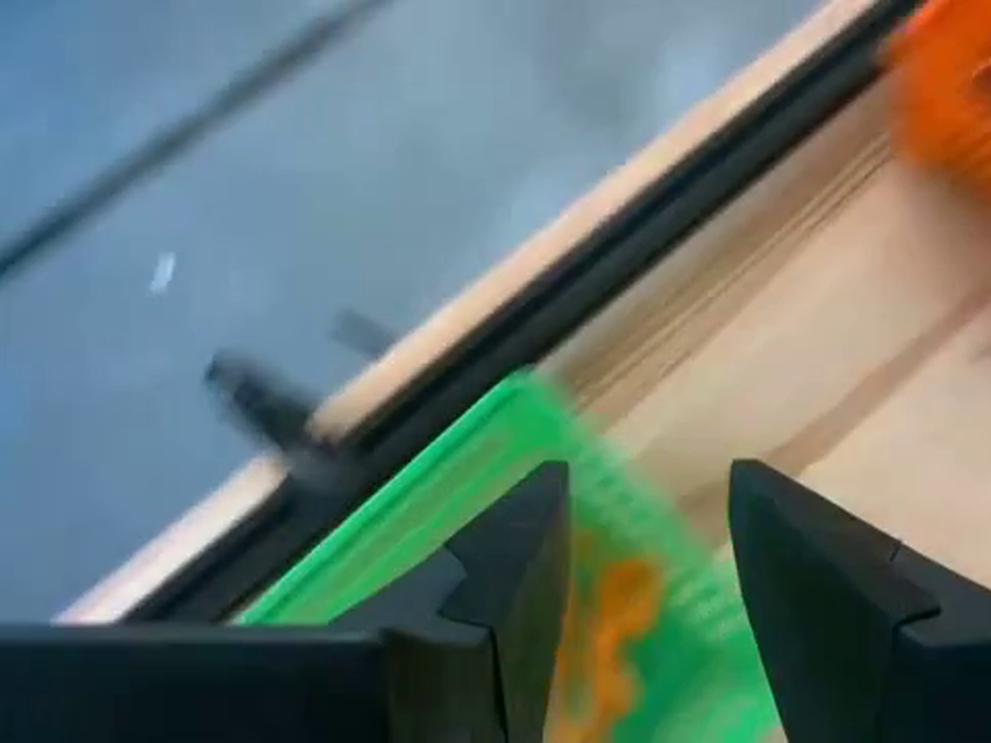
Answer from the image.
Prompt: If the hand keeps moving straight where it points, how far until the fingertips are level with the green basket @ (705, 698)? (in m) Tell me briefly.
Response: Roughly 0.063 metres.

Prompt: Give the vertical distance between the gripper's pointing direction and the green basket @ (705, 698) in the hand-mounted camera view. (in m) Tell me briefly.
Response: Move 0.109 metres down.

Prompt: How far do I need to slide sideways to line up with the green basket @ (705, 698)? (in m) Tell me briefly.
Response: It comes to 0.023 metres to the right.

Prompt: What's the distance between the gripper's fingertips and the orange basket @ (975, 48)? (in m) Tell me briefly.
Response: 0.215 metres from the fingertips.

